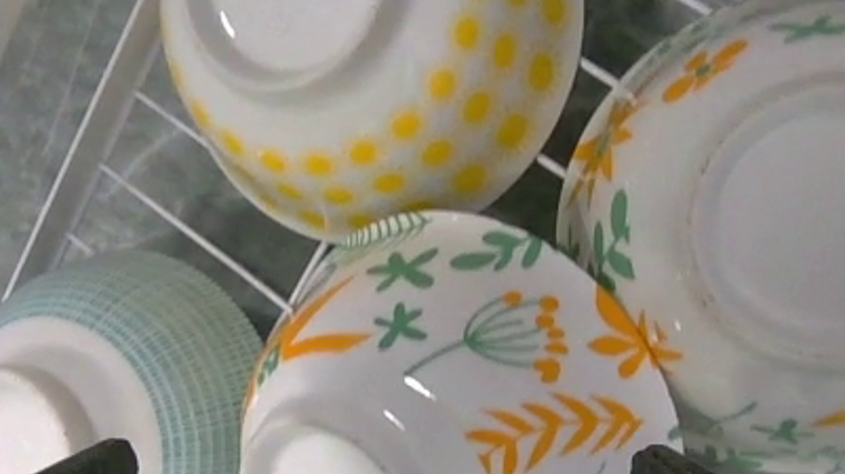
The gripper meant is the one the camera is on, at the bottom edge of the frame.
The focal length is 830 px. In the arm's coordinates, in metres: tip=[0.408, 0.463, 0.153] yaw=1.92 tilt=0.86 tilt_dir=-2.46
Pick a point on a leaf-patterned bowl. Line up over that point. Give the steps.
Leaf-patterned bowl: at (452, 407)
Spot straight below the gripper: (433, 434)
Error right in the picture ≈ 0.003 m
Error up in the picture ≈ 0.005 m
Picture right, in the arm's axes = (cos(yaw), sin(yaw)) = (cos(1.92), sin(1.92)) = (-0.342, 0.940)
Picture up, in the arm's axes = (-sin(yaw), cos(yaw)) = (-0.940, -0.342)
Move = error right × picture right + error up × picture up = 0.003 × (-0.342, 0.940) + 0.005 × (-0.940, -0.342) = (-0.006, 0.001) m
New position = tip + move = (0.408, 0.463) + (-0.006, 0.001) = (0.402, 0.464) m
Distance to move = √((-0.006)² + 0.001²) = 0.006 m
Lined up to begin with (within 0.02 m)? 0.006 < 0.02, so yes
